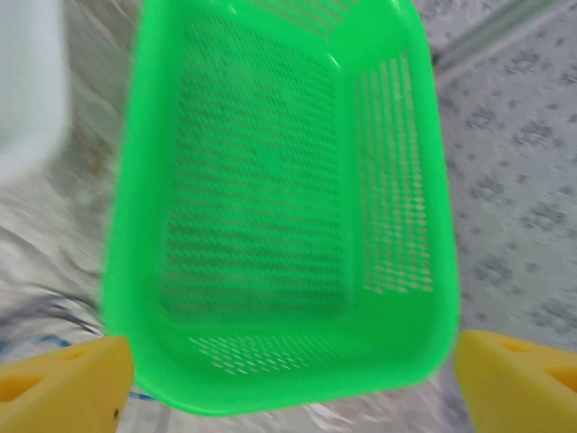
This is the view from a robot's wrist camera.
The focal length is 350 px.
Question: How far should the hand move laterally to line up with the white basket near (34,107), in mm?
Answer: 111mm to the left

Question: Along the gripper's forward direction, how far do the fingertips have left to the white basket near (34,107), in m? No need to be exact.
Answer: 0.09m

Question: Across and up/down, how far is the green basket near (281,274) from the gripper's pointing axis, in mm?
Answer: 7mm to the left, then 108mm down

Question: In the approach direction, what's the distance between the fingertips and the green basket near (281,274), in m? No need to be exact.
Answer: 0.19m

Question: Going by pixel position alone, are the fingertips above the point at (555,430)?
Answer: yes

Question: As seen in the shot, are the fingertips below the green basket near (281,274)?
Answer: yes

